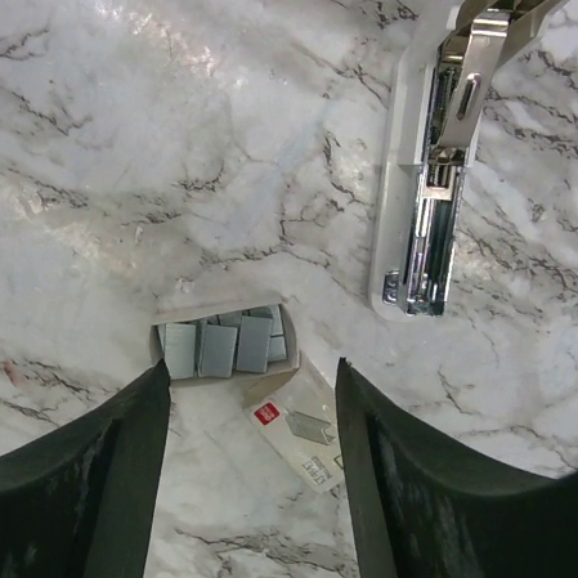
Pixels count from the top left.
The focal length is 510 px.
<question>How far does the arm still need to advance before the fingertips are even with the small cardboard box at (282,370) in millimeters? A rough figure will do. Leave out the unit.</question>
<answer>34</answer>
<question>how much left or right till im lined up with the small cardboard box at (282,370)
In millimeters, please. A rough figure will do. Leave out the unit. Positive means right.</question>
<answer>10</answer>
